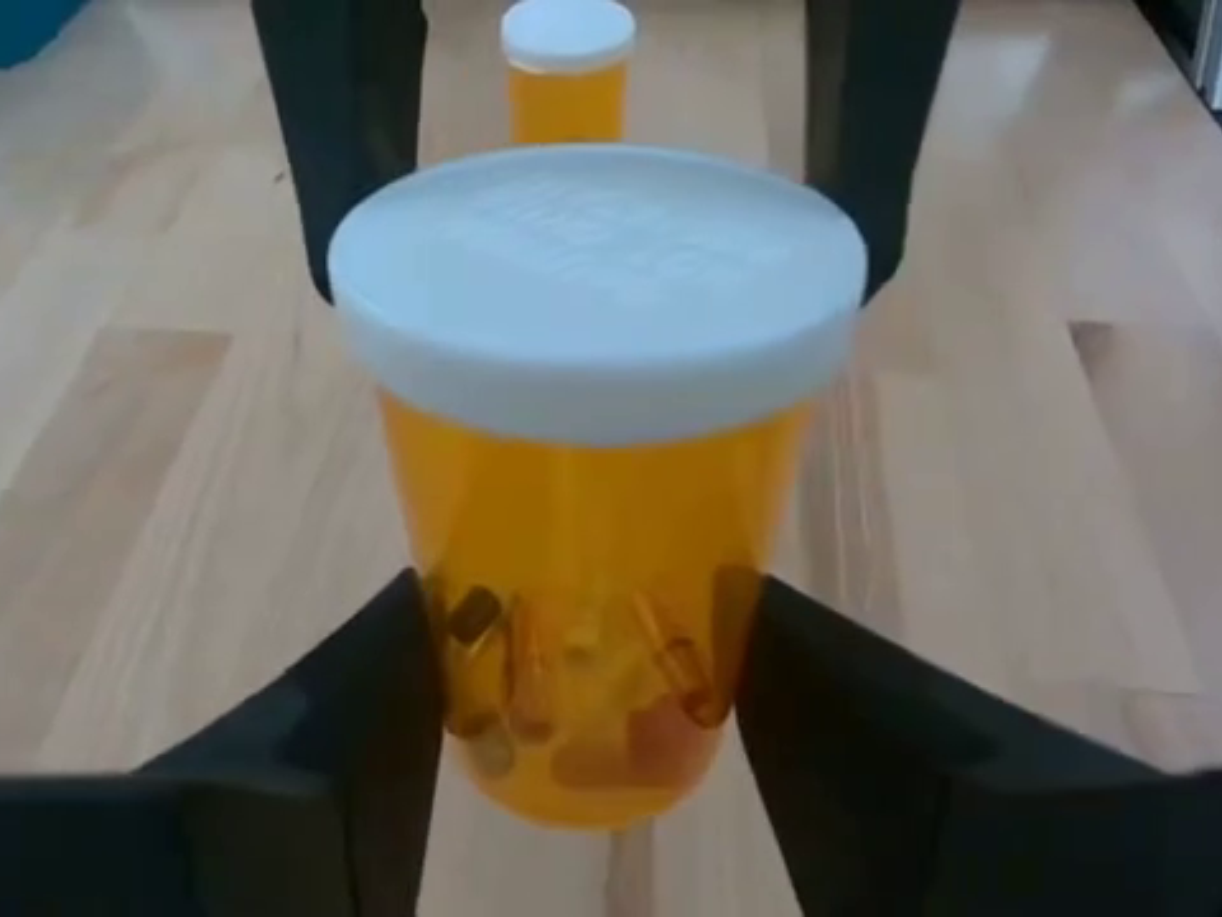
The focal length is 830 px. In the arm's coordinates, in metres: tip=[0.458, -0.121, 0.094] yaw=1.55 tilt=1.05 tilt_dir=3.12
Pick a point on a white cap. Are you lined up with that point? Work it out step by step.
White cap: pixel (596, 291)
Going straight down, the gripper lands at: (591, 609)
Error right in the picture: about -0.003 m
Error up in the picture: about -0.005 m, ignoring height (the point only appears above the landing spot because of the viewpoint)
Picture right, in the arm's axes = (cos(yaw), sin(yaw)) = (cos(1.55), sin(1.55)) = (0.021, 1.000)
Picture up, in the arm's axes = (-sin(yaw), cos(yaw)) = (-1.000, 0.021)
Move = error right * picture right + error up * picture up = -0.003 * (0.021, 1.000) + (-0.005) * (-1.000, 0.021) = (0.005, -0.003) m
New position = tip + move = (0.458, -0.121) + (0.005, -0.003) = (0.463, -0.124) m
Length of the move = sqrt(0.005^2 + (-0.003)^2) = 0.006 m
Lined up (within 0.02 m)? 0.006 < 0.02, so yes
